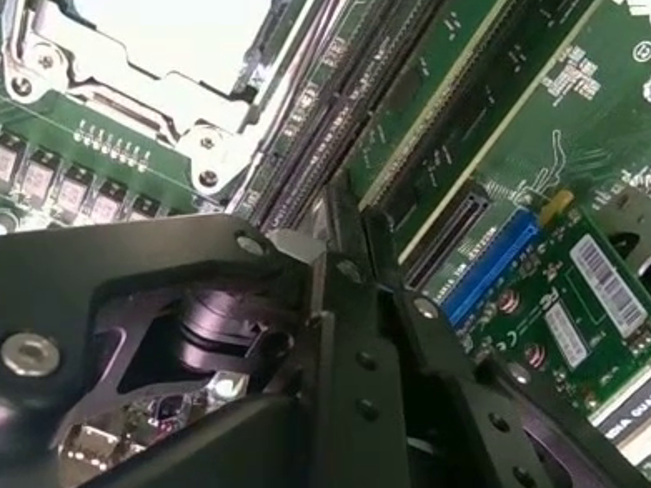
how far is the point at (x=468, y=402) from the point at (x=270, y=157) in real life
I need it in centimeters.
Approx. 10.6 cm

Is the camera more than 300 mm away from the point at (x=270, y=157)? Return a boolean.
False

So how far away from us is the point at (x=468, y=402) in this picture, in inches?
Approx. 3.9 in

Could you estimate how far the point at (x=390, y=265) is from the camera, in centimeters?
Approx. 14.5 cm

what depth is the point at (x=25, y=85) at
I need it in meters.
Approx. 0.176 m

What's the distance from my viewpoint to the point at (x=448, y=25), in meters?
Approx. 0.161 m

